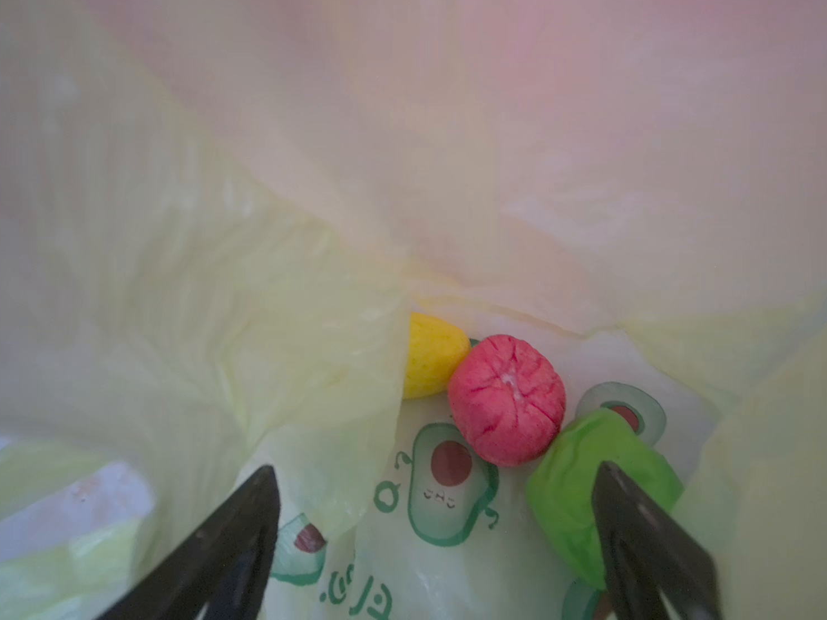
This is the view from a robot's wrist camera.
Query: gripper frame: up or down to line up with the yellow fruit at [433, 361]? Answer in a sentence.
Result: Go down.
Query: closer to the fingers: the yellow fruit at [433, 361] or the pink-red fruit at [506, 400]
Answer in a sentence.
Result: That's the pink-red fruit.
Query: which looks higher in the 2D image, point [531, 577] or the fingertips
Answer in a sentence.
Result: The fingertips are higher in the 2D image.
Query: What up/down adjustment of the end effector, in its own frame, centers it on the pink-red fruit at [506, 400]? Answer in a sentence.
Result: It's 7.4 cm down in the gripper's frame.
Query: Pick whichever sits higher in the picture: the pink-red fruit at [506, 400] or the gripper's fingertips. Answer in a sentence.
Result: The pink-red fruit at [506, 400] is higher in the picture.
